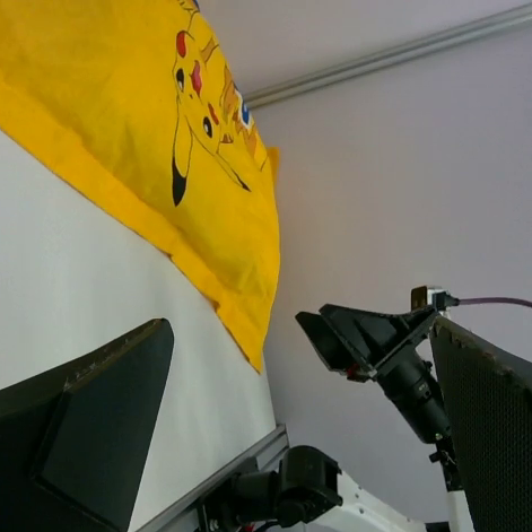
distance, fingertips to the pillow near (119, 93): 39.7 cm
